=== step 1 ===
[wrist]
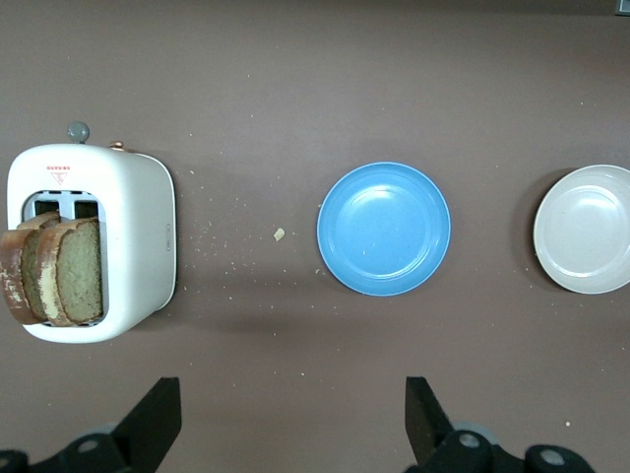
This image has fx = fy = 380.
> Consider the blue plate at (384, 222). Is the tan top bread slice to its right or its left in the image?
Left
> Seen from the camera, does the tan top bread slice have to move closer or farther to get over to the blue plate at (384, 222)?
Farther
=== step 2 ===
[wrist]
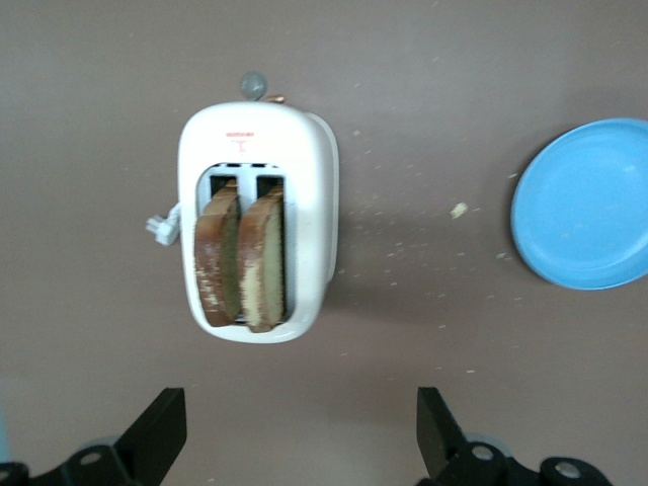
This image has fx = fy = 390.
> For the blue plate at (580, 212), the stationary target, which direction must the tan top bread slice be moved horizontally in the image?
Right
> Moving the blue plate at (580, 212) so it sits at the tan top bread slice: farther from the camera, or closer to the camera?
Closer
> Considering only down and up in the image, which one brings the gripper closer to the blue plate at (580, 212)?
Up
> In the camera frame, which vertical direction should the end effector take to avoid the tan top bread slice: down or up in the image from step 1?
Down
